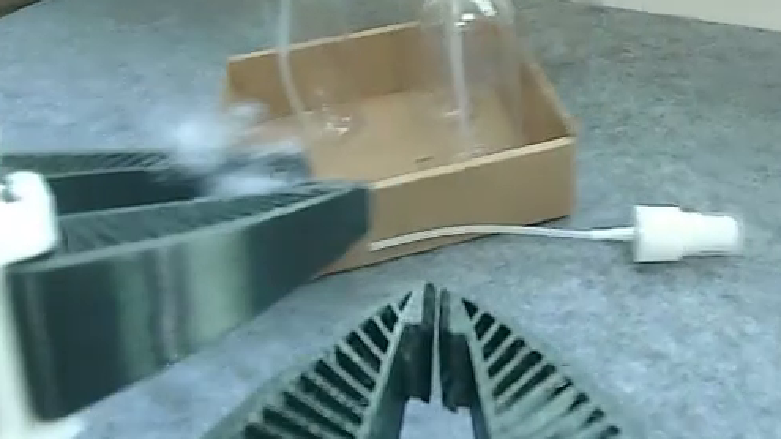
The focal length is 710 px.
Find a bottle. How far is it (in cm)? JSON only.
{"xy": [474, 62], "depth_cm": 30.2}
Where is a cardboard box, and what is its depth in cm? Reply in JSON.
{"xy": [515, 187], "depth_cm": 29.6}
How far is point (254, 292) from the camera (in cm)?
11.5
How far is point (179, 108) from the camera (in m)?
0.44
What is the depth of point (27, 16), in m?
0.60
